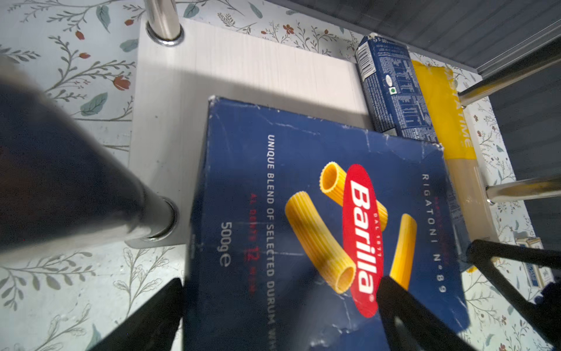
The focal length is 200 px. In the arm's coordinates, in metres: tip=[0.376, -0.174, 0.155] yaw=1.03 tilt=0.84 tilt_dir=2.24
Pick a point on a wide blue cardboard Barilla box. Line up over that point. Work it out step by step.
Wide blue cardboard Barilla box: at (320, 212)
Spot straight below the gripper: (280, 286)
Gap right in the picture ≈ 0.021 m
Gap up in the picture ≈ 0.033 m
Picture right, in the arm's axes = (cos(yaw), sin(yaw)) = (cos(1.03), sin(1.03)) = (0.515, 0.857)
Picture up, in the arm's axes = (-sin(yaw), cos(yaw)) = (-0.857, 0.515)
Move = gap right * picture right + gap up * picture up = 0.021 * (0.515, 0.857) + 0.033 * (-0.857, 0.515) = (-0.017, 0.035) m
Goal = tip + move = (0.376, -0.174) + (-0.017, 0.035) = (0.359, -0.139) m
Distance to move = sqrt((-0.017)^2 + 0.035^2) = 0.039 m
Lined up already (within 0.02 m)? 0.039 >= 0.02, so no
